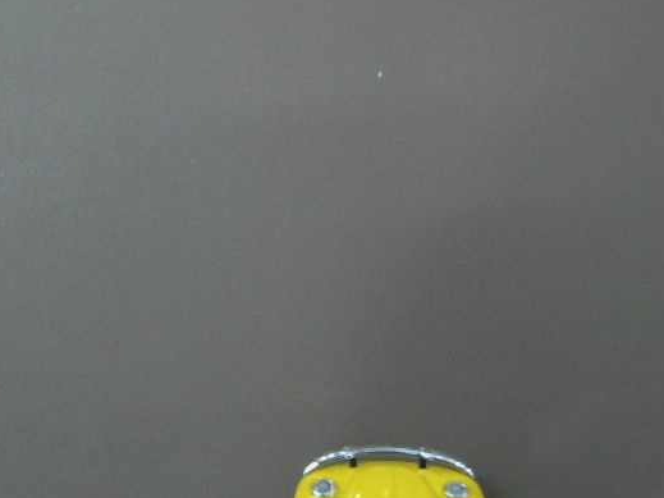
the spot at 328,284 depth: 18.2 cm
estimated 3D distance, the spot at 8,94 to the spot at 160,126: 5.4 cm
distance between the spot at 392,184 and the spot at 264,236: 4.4 cm
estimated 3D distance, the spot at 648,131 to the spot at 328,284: 11.4 cm
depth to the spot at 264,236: 18.6 cm
